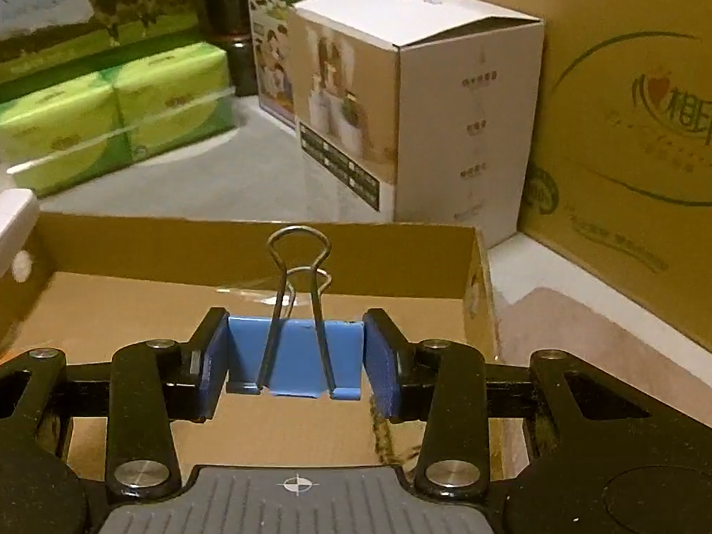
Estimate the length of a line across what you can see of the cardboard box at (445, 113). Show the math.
True span ~ 17.6 cm
Endpoints: (295, 91), (531, 127)
Span in pixels = sqrt((531 - 295)**2 + (127 - 91)**2) = 239 px
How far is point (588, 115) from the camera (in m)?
0.320
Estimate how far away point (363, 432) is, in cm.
27.5
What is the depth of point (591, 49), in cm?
29.8
